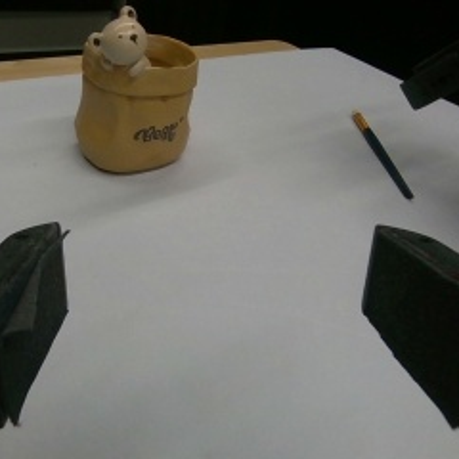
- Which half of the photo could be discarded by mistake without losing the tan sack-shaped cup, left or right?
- Right
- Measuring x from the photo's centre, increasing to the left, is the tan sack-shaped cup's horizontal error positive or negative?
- Positive
